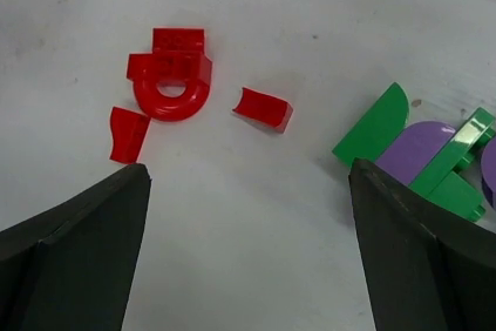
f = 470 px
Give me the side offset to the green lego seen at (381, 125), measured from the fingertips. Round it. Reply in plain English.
My estimate is 6 cm right.

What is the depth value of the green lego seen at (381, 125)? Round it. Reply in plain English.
Approximately 23 cm.

